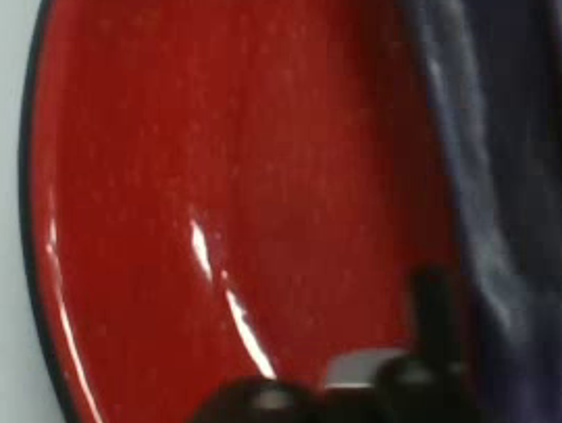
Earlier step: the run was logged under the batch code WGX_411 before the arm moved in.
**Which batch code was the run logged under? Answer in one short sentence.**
The run was logged under batch code WGX_411.

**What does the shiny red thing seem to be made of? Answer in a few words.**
Glazed ceramic or enamel

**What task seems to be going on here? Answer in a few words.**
Reaching over a dish

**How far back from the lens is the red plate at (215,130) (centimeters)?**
The camera is 25.6 centimetres from the red plate at (215,130).

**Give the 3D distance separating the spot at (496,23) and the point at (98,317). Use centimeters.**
Straight line: 9.2 centimetres.

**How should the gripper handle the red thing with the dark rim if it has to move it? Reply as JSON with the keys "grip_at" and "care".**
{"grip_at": "the rim", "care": "close gently and keep it level, as the glossy surface may be slippery"}

